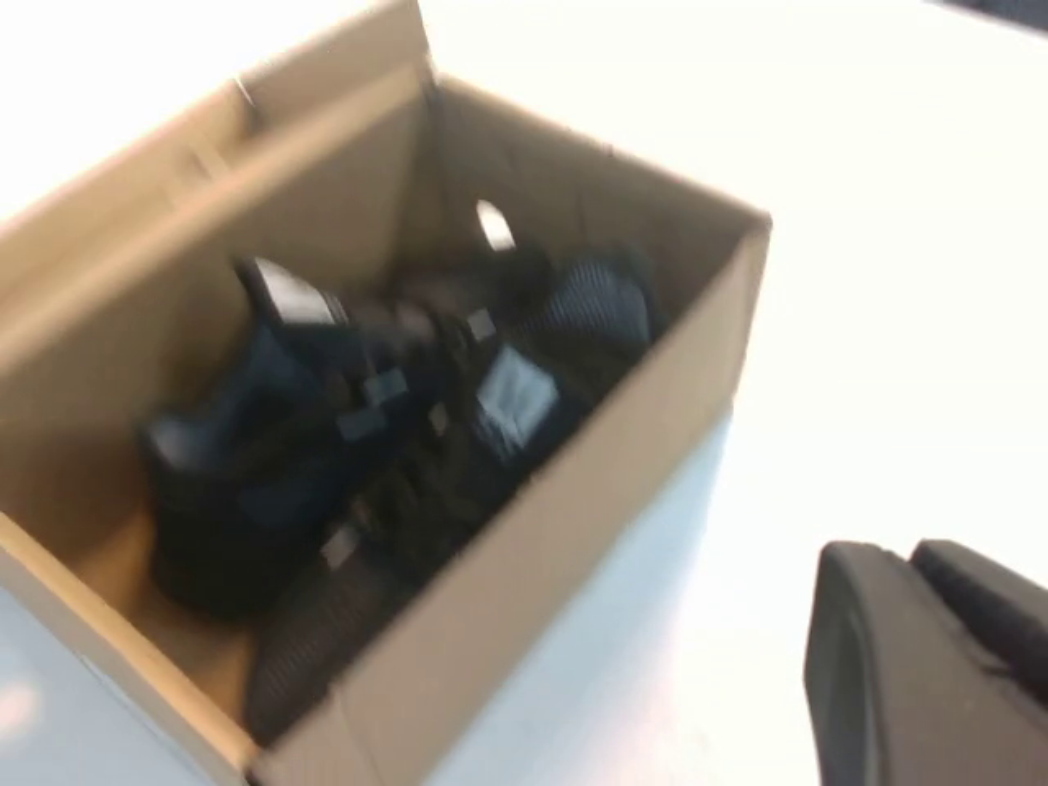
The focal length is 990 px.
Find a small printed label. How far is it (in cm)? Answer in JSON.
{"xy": [518, 392], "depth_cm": 39.5}
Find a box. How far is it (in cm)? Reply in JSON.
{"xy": [344, 159], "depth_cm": 50.4}
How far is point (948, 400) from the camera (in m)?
0.536
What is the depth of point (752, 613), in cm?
46.0
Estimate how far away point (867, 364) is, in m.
0.556
